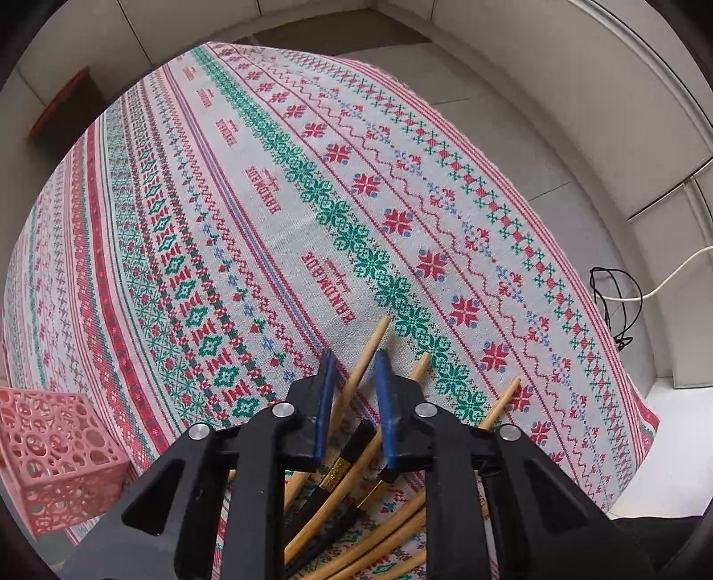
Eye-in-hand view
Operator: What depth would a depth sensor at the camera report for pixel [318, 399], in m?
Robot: Approximately 0.081 metres.
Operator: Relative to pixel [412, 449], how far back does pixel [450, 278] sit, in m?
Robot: Around 0.062 metres, I think.
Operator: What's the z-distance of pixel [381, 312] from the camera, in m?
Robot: Its depth is about 0.121 metres.
